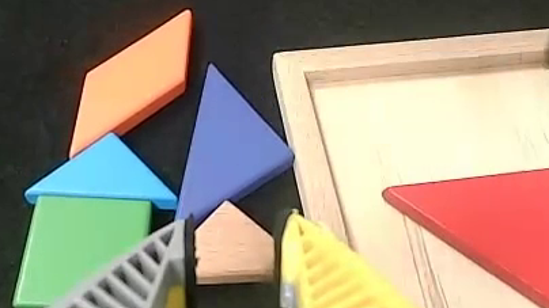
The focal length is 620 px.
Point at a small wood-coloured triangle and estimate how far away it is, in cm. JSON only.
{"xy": [237, 229], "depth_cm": 18.7}
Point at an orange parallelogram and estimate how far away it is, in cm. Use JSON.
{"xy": [133, 78], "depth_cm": 21.0}
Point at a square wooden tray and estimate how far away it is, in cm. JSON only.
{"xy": [300, 125], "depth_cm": 20.6}
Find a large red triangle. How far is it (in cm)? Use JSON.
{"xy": [545, 217], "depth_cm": 19.1}
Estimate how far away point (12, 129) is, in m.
0.204
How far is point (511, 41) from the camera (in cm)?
22.9
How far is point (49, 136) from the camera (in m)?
0.204
